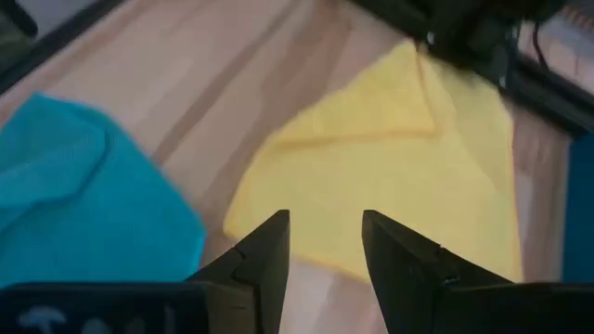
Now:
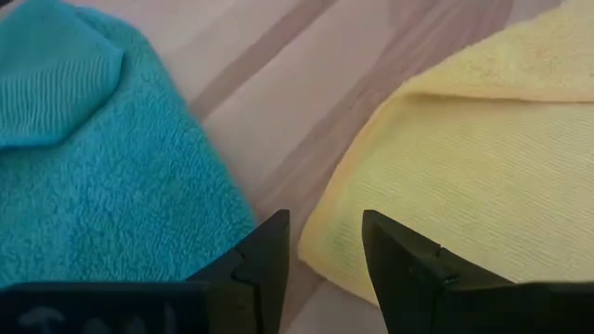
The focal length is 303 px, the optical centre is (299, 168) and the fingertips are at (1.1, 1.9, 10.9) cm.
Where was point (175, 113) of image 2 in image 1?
[146, 166]
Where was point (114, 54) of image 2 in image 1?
[99, 133]
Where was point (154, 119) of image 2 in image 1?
[133, 171]
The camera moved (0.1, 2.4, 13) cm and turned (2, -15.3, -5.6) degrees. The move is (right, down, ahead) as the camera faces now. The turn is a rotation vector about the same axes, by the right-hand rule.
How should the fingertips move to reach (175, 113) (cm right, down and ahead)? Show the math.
Same point in image 1: (146, 166)
Lens distortion: small
Without the rotation = (146, 166) rotated by (-2, 15.3, 5.6) degrees = (238, 166)
Parallax in x = 238 − 175 = 63 px
Pixels from centre = 238 − 299 = -61 px
Depth = (focal length × move right − pixels from centre × move ahead) / parallax = (303 × 0.1 − (-61) × 13) / 63 = (30.3 − (-793)) / 63 = 823.3 / 63 = 13.1 cm
Right of the camera = (x − centre x) × depth / focal length = (175 − 299) × 13.1 / 303 = -5.4 cm
Down from the camera = (y − centre y) × depth / focal length = (113 − 168) × 13.1 / 303 = -2.4 cm
Offset = (right, down, depth) − fingertips = (-5.4, -2.4, 13.1) − (1.1, 1.9, 10.9) = (-6.5, -4.3, 2.2) cm
Would the fingertips close on that exact spot? no
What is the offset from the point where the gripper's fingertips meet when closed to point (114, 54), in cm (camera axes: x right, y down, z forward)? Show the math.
Same point in image 1: (99, 133)
Lens distortion: small
Without the rotation = (99, 133) rotated by (-2, 15.3, 5.6) degrees = (203, 134)
Parallax in x = 203 − 114 = 89 px
Pixels from centre = 203 − 299 = -96 px
Depth = (focal length × move right − pixels from centre × move ahead) / parallax = (303 × 0.1 − (-96) × 13) / 89 = (30.3 − (-1248)) / 89 = 1278.3 / 89 = 14.4 cm
Right of the camera = (x − centre x) × depth / focal length = (114 − 299) × 14.4 / 303 = -8.8 cm
Down from the camera = (y − centre y) × depth / focal length = (54 − 168) × 14.4 / 303 = -5.4 cm
Offset = (right, down, depth) − fingertips = (-8.8, -5.4, 14.4) − (1.1, 1.9, 10.9) = (-9.9, -7.3, 3.5) cm
Would the fingertips close on that exact spot? no
